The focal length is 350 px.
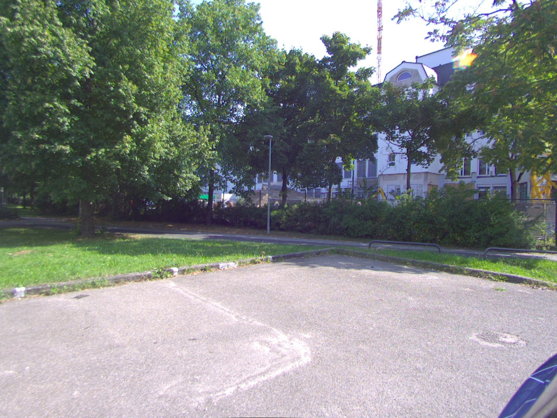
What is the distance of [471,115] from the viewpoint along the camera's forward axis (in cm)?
1528

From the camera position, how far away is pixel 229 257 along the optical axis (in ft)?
26.6

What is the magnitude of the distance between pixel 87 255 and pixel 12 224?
1421 centimetres

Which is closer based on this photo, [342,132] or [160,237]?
[160,237]

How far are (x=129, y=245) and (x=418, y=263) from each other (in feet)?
25.8

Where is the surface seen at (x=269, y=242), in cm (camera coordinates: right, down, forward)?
(-31, 112, 1186)

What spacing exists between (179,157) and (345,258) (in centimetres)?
643

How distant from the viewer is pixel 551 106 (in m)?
14.3

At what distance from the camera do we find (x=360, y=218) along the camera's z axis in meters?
15.5

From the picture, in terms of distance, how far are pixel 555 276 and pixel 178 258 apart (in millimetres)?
7737

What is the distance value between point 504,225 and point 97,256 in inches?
521

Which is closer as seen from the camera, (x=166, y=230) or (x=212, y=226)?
(x=166, y=230)

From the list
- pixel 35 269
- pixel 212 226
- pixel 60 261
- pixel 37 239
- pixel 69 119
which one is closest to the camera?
pixel 35 269

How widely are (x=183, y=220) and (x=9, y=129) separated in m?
12.8

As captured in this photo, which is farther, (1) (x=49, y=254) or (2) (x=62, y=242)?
(2) (x=62, y=242)

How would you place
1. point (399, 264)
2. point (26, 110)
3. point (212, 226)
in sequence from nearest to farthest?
point (399, 264) < point (26, 110) < point (212, 226)

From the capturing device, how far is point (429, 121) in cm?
1544

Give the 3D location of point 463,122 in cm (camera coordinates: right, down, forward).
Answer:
(785, -353, 1500)

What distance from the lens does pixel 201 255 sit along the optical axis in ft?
27.1

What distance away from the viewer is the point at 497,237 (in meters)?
12.9

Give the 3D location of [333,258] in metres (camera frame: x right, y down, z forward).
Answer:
(1.43, 1.25, 9.08)

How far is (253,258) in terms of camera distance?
27.4 feet

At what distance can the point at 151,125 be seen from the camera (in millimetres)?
10926
